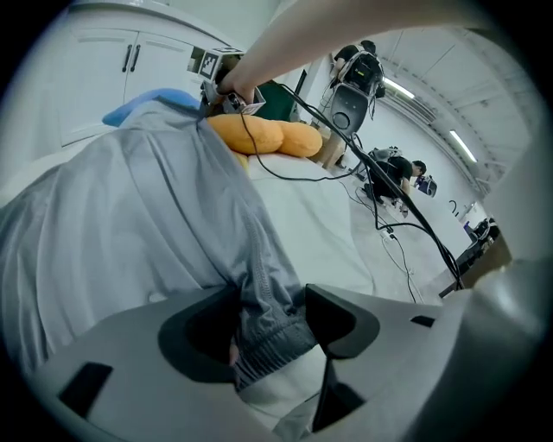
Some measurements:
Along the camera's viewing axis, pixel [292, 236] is 136 millimeters out.
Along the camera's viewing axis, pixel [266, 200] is 155 millimeters out.
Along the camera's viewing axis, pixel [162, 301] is 49 millimeters out.
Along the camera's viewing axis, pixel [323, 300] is 69 millimeters out.
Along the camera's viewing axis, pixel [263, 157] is 223 millimeters out.
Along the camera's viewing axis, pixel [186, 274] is 77 millimeters out.
